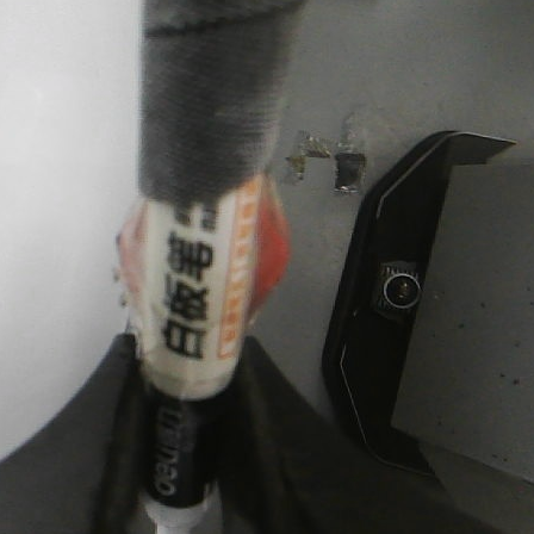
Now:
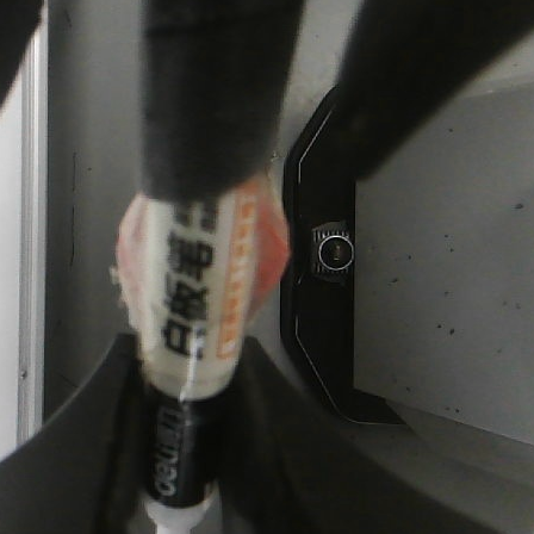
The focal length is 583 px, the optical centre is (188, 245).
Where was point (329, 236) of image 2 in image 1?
[398, 273]
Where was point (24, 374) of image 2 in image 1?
hidden
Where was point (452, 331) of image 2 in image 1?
[516, 382]
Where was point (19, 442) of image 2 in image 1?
hidden
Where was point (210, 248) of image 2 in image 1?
moved
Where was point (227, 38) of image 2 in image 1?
moved
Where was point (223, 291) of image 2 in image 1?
moved
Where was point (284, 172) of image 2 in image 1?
[361, 205]
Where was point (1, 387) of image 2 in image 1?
[118, 306]
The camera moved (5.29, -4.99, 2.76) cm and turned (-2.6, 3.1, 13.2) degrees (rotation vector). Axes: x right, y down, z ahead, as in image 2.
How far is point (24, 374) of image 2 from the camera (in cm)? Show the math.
Match in image 1: hidden, so can't triangulate
Estimated depth: about 36.0 cm
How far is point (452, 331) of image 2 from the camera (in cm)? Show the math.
Match in image 1: (516, 382)
Lens distortion: small
Without the rotation = (516, 382) rotated by (2.6, -3.1, -13.2) degrees = (492, 279)
Parallax in y = 279 - 331 = -52 px
Pixels from centre = 279 - 245 = 34 px
Depth = (focal length * move down - pixels from centre * move ahead) / parallax = (583 * (-4.99) - 34 * 2.76) / (-52) = (-2909.17 - 93.84) / (-52) = -3003.01 / (-52) = 57.8 cm
